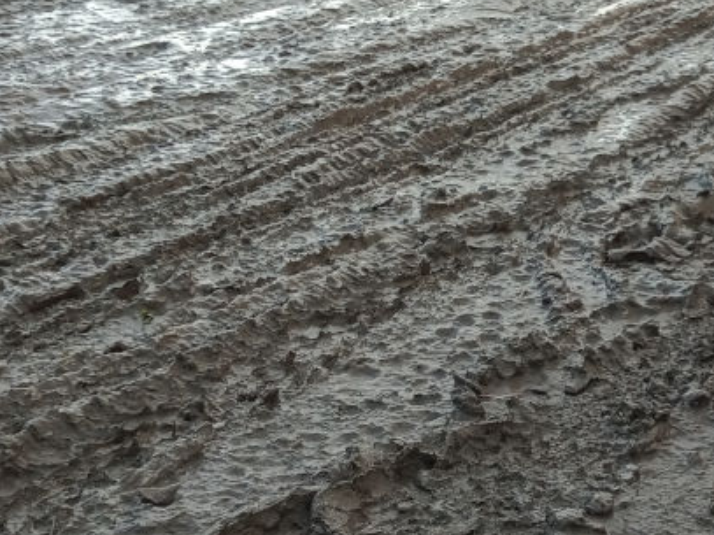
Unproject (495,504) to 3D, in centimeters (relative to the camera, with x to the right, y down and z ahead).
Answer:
(19, 33, 172)

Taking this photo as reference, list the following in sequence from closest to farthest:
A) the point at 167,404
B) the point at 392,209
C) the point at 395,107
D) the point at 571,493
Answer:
1. the point at 571,493
2. the point at 167,404
3. the point at 392,209
4. the point at 395,107

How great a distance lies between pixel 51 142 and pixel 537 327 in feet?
4.64

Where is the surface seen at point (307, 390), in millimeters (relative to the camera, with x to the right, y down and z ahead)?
(-74, 198, 2043)

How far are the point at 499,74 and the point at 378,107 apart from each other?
358 mm

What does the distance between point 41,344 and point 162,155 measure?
0.81 meters

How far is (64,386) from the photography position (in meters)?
2.10

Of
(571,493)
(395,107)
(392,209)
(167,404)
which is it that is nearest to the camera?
(571,493)

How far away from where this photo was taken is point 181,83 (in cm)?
337

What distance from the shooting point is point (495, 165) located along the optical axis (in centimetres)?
273

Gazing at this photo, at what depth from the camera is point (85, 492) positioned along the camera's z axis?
1865 millimetres

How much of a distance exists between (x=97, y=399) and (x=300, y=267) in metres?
0.50

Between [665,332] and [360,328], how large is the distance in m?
0.53

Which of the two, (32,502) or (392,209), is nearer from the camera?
(32,502)

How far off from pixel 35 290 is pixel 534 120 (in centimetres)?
119

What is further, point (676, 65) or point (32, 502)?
point (676, 65)

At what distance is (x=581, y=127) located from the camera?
2.87 metres

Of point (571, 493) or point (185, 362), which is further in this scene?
point (185, 362)

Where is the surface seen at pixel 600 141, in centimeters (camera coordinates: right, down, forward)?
(55, -29, 279)

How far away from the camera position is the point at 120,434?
1990 mm

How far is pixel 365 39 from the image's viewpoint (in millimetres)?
3592

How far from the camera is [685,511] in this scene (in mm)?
1644

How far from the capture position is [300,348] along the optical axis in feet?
7.08
